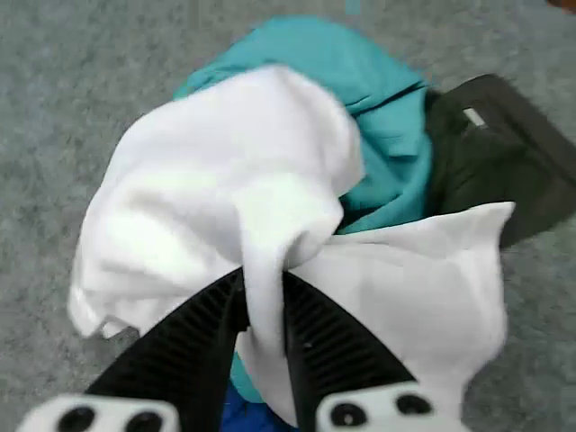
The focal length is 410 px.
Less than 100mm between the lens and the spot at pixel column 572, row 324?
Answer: nope
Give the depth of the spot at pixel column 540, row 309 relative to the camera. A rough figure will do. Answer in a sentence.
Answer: The spot at pixel column 540, row 309 sits 258mm from the camera.
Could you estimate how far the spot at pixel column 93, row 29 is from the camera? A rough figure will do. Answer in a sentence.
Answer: The estimated depth of the spot at pixel column 93, row 29 from the camera is 314mm.
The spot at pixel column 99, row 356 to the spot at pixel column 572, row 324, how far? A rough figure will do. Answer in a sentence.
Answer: As the crow flies, the spot at pixel column 99, row 356 to the spot at pixel column 572, row 324 is 291mm.
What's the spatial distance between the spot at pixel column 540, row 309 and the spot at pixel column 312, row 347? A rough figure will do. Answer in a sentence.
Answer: Measured point to point, the spot at pixel column 540, row 309 and the spot at pixel column 312, row 347 are 231mm apart.
